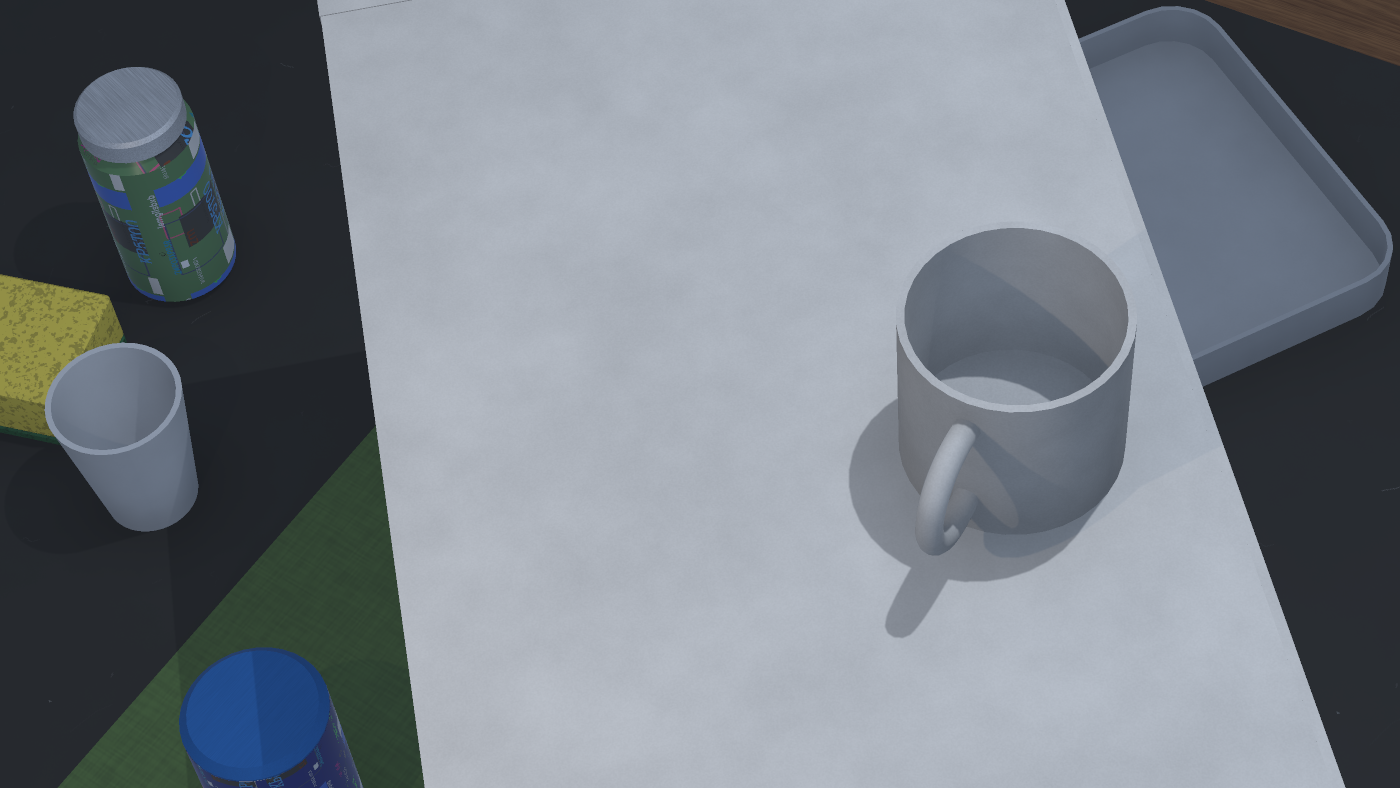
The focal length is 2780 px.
- the mug @ (1012, 349) depth from viewpoint (centimeters): 105
- the cup @ (122, 414) depth from viewpoint (centimeters): 141
- the mug @ (1012, 349) to the point at (30, 734) straight line (centimeters): 56
- nearer item, the jar @ (154, 183) vs the point at (800, 485): point at (800, 485)
- Euclidean distance the jar @ (154, 183) to the cup @ (122, 414) (centimeters): 12
- the point at (85, 666) depth (from camera) (centimeters): 137
